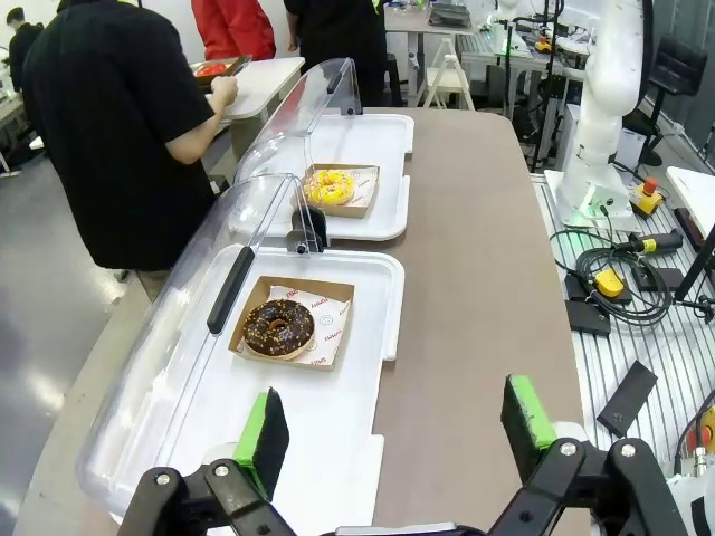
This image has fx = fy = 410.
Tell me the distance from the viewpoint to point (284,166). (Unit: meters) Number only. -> 0.533
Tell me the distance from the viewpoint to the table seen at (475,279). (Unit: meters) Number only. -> 0.592
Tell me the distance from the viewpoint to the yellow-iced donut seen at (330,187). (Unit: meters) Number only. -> 0.716
